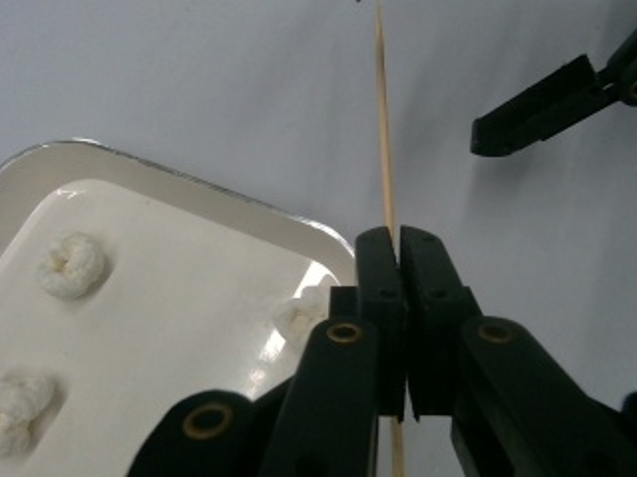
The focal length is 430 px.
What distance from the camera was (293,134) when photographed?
0.607 ft

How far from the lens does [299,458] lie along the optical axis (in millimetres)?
48

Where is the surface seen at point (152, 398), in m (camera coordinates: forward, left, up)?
(0.151, 0.056, -0.055)

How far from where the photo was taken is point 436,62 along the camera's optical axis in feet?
0.626

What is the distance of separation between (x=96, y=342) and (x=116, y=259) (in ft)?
0.102

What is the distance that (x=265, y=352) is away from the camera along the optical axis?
15.2 cm

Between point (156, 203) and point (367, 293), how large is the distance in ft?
0.404

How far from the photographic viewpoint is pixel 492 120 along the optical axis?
0.139 meters

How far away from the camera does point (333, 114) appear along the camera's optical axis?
0.187m

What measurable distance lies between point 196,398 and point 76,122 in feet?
0.583

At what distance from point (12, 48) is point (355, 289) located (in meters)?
0.222

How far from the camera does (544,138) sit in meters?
0.135

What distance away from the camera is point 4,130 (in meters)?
0.199

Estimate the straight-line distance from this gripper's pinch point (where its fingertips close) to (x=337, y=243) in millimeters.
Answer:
36

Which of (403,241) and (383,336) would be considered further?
(403,241)

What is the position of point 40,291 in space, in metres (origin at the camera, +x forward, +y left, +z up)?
(0.168, 0.103, -0.020)

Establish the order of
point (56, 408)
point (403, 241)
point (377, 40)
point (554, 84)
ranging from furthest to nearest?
point (377, 40)
point (56, 408)
point (554, 84)
point (403, 241)

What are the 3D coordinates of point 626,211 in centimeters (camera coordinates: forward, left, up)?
(15.8, -11.9, 1.0)

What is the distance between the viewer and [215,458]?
0.170 feet

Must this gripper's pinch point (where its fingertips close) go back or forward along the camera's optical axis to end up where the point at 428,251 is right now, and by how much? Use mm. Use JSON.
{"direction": "back", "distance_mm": 23}

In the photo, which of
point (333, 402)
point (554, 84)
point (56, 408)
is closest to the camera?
point (333, 402)

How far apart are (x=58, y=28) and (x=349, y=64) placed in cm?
14.4

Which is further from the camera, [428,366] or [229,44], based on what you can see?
[229,44]

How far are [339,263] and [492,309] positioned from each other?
58 millimetres

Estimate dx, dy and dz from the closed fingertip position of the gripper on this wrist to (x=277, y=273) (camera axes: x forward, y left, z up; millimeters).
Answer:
(48, 33, -5)

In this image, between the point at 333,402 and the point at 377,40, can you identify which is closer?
the point at 333,402

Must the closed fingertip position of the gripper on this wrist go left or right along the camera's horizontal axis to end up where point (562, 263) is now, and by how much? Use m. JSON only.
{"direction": "right", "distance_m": 0.072}
